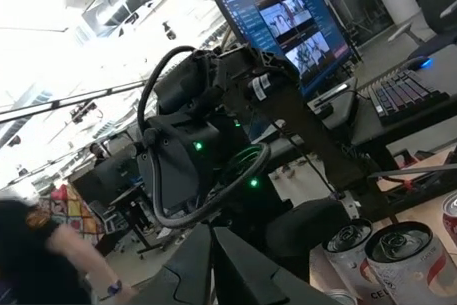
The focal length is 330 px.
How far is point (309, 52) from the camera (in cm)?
116.9
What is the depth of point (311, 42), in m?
1.197
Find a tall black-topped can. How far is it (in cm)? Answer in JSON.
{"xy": [413, 266], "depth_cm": 25.6}
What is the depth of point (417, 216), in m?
0.602
